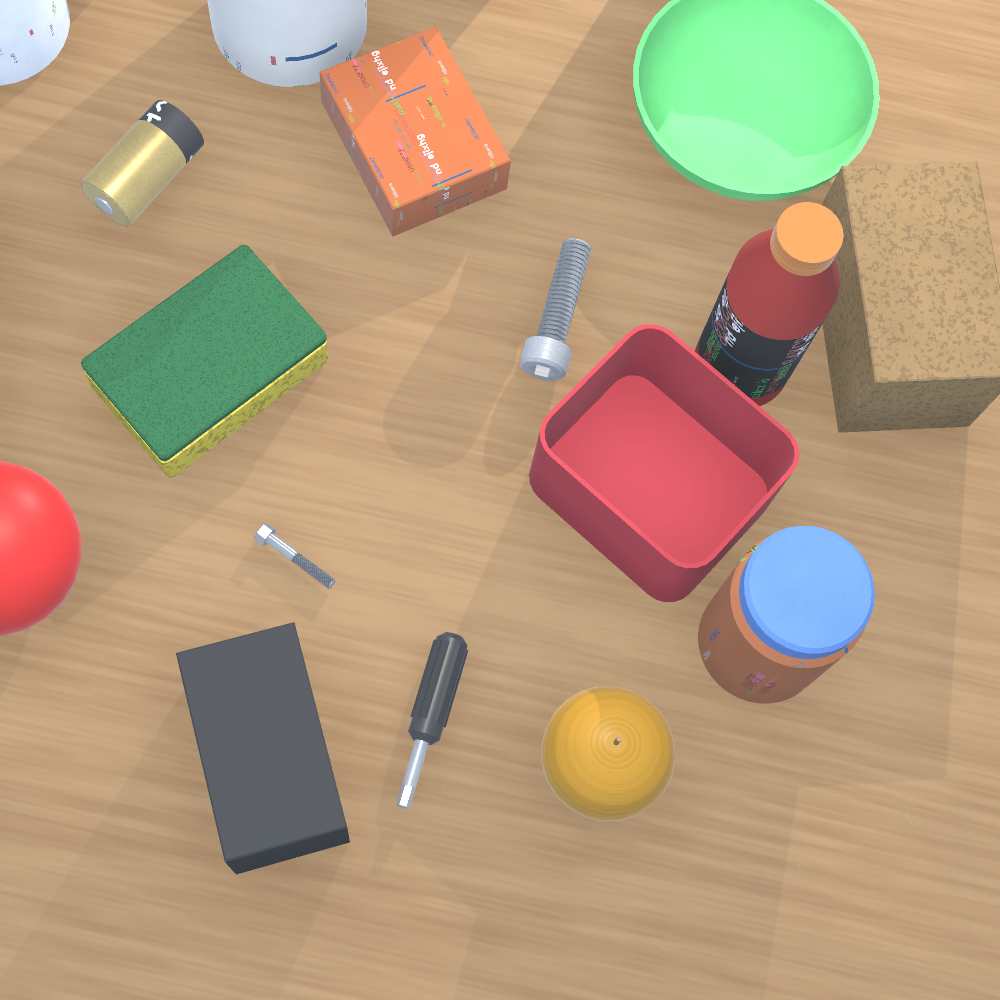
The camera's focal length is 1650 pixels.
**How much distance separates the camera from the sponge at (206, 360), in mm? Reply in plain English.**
Seen from the camera, the sponge at (206, 360) lies at a depth of 817 mm.

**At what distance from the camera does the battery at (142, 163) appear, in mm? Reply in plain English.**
The battery at (142, 163) lies at roughly 849 mm from the camera.

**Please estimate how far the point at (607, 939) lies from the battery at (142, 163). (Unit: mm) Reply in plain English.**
The actual distance between the point at (607, 939) and the battery at (142, 163) is close to 453 mm.

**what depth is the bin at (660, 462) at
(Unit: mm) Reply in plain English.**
Along the camera's viewing axis, the bin at (660, 462) is 846 mm out.

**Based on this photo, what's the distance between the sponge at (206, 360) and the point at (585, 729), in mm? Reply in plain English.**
The direct distance between the sponge at (206, 360) and the point at (585, 729) works out to 262 mm.

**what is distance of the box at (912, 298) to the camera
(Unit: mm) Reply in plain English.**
The range from the camera to the box at (912, 298) is 810 mm.

